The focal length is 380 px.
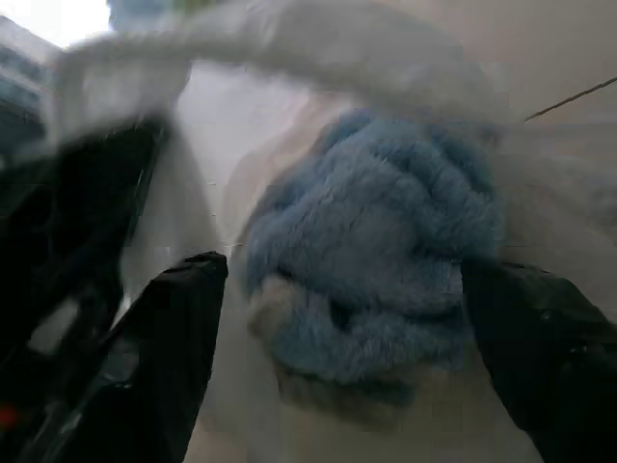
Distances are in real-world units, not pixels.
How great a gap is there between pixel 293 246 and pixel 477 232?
0.148ft

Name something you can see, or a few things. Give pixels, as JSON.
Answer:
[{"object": "fluffy light blue towel", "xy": [386, 211]}]

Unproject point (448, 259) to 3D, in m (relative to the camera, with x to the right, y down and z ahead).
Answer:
(0.037, 0.007, 0.096)

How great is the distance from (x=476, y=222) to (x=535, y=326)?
31 millimetres

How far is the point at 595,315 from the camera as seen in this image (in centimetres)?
6.5

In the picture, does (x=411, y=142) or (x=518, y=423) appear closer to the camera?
(x=518, y=423)

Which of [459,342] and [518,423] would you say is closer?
[518,423]

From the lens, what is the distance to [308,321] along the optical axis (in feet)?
0.314

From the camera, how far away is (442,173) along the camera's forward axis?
9.7cm

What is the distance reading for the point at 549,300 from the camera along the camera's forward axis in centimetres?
6.8

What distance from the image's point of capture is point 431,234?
0.308ft

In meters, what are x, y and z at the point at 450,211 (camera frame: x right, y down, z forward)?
(0.036, -0.005, 0.093)

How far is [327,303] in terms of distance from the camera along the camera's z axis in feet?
0.319

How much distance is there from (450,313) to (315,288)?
3.6 centimetres

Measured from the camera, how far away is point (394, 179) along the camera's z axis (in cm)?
9.8

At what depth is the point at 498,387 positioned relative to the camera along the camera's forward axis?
80 millimetres

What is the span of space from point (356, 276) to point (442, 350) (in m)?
0.030
